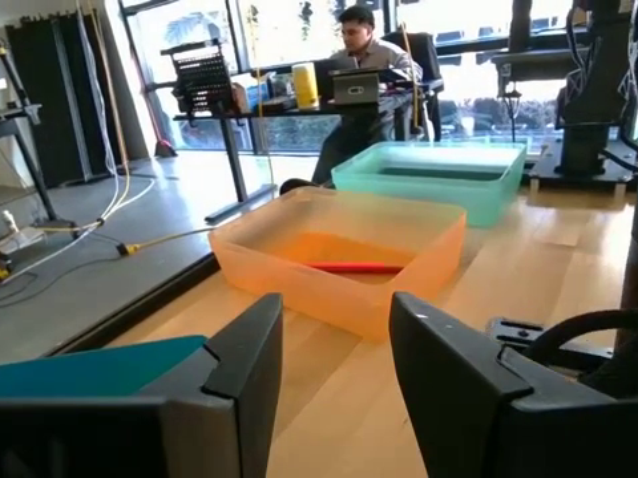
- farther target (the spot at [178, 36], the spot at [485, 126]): the spot at [178, 36]
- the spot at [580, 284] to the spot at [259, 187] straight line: 10.7 feet
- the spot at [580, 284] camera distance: 1.5 feet
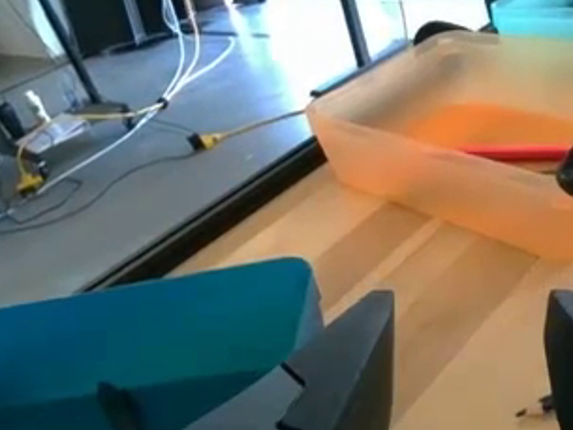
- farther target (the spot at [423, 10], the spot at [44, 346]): the spot at [423, 10]
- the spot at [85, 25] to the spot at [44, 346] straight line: 16.4 feet
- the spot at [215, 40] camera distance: 15.8 feet
